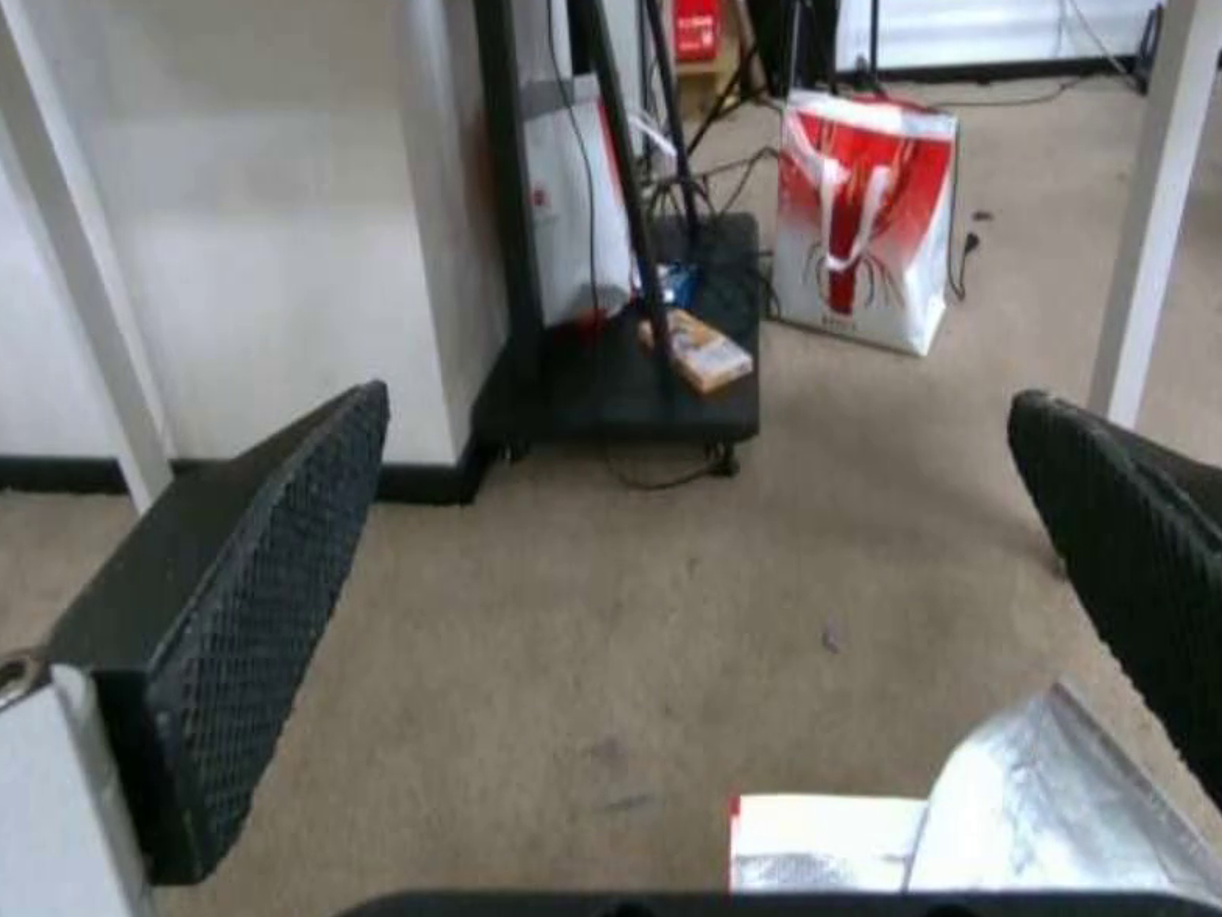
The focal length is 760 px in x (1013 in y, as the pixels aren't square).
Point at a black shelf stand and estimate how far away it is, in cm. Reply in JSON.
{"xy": [563, 384], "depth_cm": 113.9}
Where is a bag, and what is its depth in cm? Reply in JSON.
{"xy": [864, 162], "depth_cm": 122.3}
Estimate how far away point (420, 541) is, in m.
1.016
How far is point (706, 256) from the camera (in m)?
1.430
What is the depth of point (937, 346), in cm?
130.7
